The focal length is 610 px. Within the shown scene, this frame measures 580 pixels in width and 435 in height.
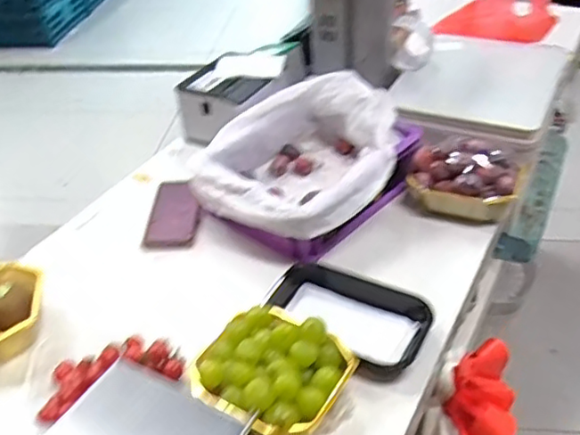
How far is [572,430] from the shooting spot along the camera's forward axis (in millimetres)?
1519

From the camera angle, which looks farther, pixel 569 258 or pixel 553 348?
pixel 569 258

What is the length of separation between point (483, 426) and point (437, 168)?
0.358 meters

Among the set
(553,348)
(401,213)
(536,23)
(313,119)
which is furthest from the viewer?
(553,348)

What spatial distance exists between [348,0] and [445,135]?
0.959 feet

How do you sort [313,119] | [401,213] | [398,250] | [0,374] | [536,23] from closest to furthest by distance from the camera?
[0,374]
[398,250]
[401,213]
[313,119]
[536,23]

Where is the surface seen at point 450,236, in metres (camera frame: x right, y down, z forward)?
(0.233, 0.028, 0.894)

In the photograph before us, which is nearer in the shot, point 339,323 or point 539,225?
point 339,323

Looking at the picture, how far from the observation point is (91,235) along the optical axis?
924 mm

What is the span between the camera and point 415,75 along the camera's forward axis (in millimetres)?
1163

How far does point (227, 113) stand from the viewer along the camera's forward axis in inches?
41.99

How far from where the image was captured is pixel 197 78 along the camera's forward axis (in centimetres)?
110.9

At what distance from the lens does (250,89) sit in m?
1.091

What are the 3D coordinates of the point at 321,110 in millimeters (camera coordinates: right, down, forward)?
(53, -181, 1038)

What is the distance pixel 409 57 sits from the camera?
3.752ft

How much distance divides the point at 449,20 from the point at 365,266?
75.6 cm

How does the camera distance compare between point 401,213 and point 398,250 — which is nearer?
point 398,250

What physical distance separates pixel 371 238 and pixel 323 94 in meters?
0.279

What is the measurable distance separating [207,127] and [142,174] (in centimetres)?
14.1

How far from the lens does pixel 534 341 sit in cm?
170.1

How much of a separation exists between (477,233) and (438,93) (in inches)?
14.87

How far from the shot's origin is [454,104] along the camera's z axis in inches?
46.30

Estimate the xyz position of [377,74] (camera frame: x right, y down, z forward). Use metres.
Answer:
(0.165, -0.270, 1.159)
